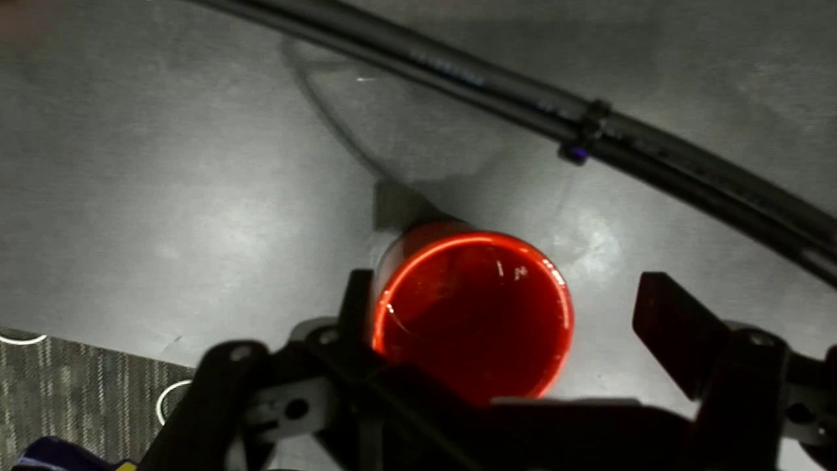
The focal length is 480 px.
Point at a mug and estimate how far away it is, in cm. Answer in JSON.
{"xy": [478, 320], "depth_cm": 28.9}
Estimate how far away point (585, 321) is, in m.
0.31
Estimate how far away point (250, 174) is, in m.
0.27
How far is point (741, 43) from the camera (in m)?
0.29
